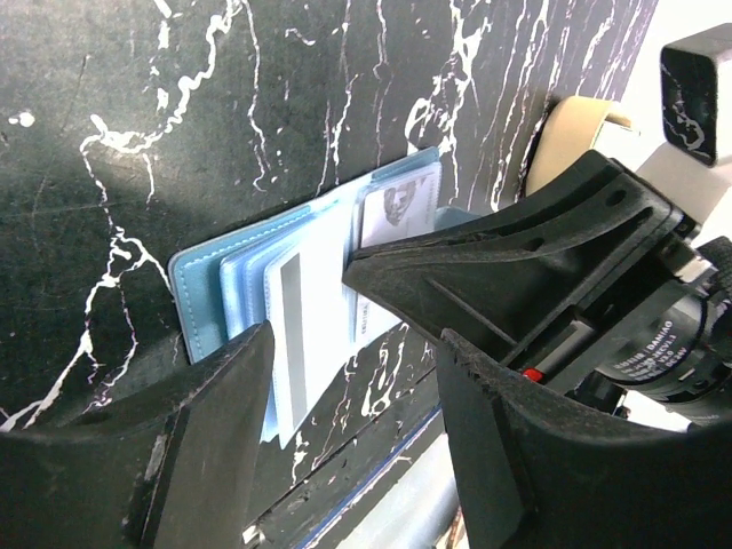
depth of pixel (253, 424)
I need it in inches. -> About 4.8 inches.
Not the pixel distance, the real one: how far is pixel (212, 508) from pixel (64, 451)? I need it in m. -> Approximately 0.053 metres.
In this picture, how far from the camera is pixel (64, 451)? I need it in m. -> Pixel (64, 451) sits about 0.046 metres away.
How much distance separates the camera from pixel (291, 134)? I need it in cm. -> Around 15.5 centimetres.
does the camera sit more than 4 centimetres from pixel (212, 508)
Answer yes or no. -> Yes
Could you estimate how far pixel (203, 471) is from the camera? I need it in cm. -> Somewhere near 8.5 centimetres.
